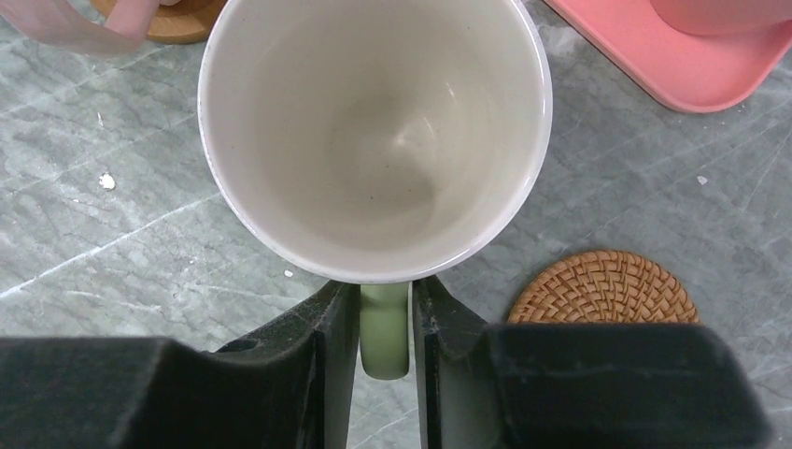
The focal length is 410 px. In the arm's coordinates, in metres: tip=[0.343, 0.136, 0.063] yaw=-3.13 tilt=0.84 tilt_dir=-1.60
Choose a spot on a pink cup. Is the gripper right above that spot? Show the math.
Pink cup: pixel (45, 19)
Going straight down, the gripper lands at: (387, 273)
Offset right in the picture ≈ -0.084 m
Offset up in the picture ≈ 0.070 m
Picture right, in the arm's axes = (cos(yaw), sin(yaw)) = (cos(-3.13), sin(-3.13)) = (-1.000, -0.012)
Picture up, in the arm's axes = (-sin(yaw), cos(yaw)) = (0.012, -1.000)
Move = offset right × picture right + offset up × picture up = -0.084 × (-1.000, -0.012) + 0.070 × (0.012, -1.000) = (0.085, -0.069) m
New position = tip + move = (0.343, 0.136) + (0.085, -0.069) = (0.428, 0.067) m
Length of the move = √(0.085² + (-0.069)²) = 0.109 m
Lined up (within 0.02 m)? 0.109 ≥ 0.02, so no
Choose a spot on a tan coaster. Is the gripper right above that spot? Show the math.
Tan coaster: pixel (606, 285)
Going straight down, the gripper lands at: (387, 273)
Offset right in the picture ≈ 0.112 m
Offset up in the picture ≈ -0.014 m
Picture right, in the arm's axes = (cos(yaw), sin(yaw)) = (cos(-3.13), sin(-3.13)) = (-1.000, -0.012)
Picture up, in the arm's axes = (-sin(yaw), cos(yaw)) = (0.012, -1.000)
Move = offset right × picture right + offset up × picture up = 0.112 × (-1.000, -0.012) + (-0.014) × (0.012, -1.000) = (-0.112, 0.013) m
New position = tip + move = (0.343, 0.136) + (-0.112, 0.013) = (0.231, 0.149) m
Length of the move = √((-0.112)² + 0.013²) = 0.113 m
Lined up (within 0.02 m)? 0.113 ≥ 0.02, so no
